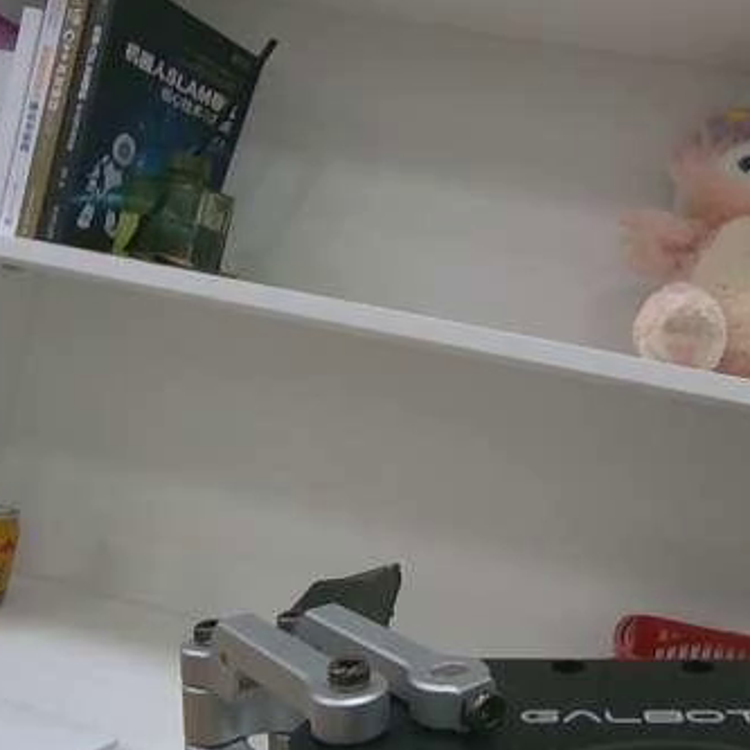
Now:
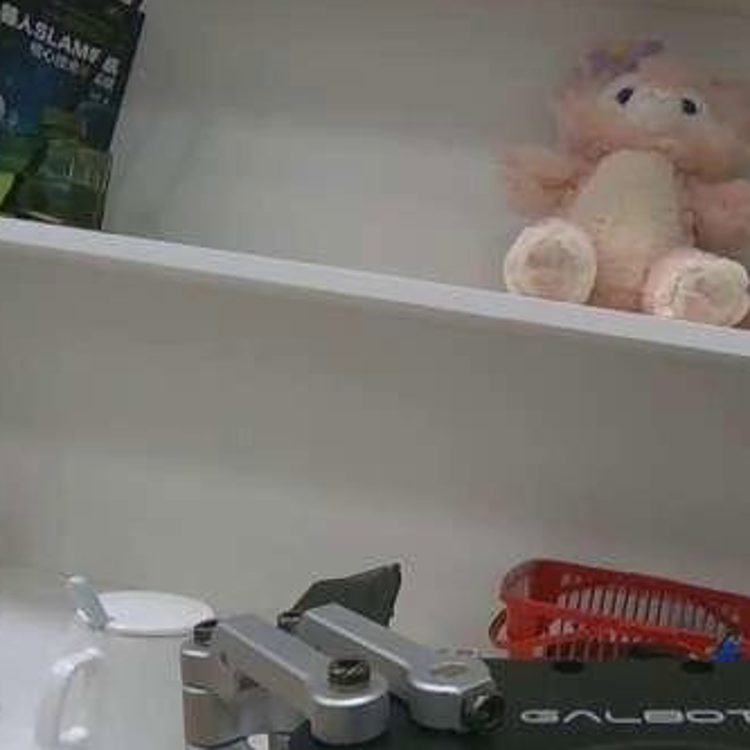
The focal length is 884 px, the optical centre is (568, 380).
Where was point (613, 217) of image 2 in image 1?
[738, 283]
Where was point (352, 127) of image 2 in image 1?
[464, 179]
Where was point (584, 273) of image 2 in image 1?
[717, 341]
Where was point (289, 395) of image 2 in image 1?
[390, 440]
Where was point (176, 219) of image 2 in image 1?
[285, 262]
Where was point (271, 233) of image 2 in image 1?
[379, 279]
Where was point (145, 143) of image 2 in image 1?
[257, 186]
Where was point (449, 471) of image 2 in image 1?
[547, 523]
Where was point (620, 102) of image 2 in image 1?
[743, 170]
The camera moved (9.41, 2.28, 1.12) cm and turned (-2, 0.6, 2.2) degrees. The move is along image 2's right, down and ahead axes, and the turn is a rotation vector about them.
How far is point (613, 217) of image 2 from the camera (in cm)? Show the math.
In image 1: (738, 283)
Lens distortion: small
Corrected for the turn = (738, 283) rotated by (2, -0.6, -2.2) degrees = (725, 246)
Parallax in x = 725 - 613 = 112 px
Pixels from centre = 725 - 568 = 157 px
Depth = (focal length × move right - pixels from centre × move ahead) / parallax = (884 × 9.41 - 157 × 1.12) / 112 = (8318.44 - 175.84) / 112 = 8142.6 / 112 = 72.7 cm
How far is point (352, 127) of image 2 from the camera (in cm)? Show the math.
In image 1: (464, 179)
Lens distortion: small
Corrected for the turn = (464, 179) rotated by (2, -0.6, -2.2) degrees = (445, 150)
Parallax in x = 445 - 352 = 93 px
Pixels from centre = 445 - 568 = -123 px
Depth = (focal length × move right - pixels from centre × move ahead) / parallax = (884 × 9.41 - (-123) × 1.12) / 93 = (8318.44 - (-137.76)) / 93 = 8456.2 / 93 = 90.9 cm
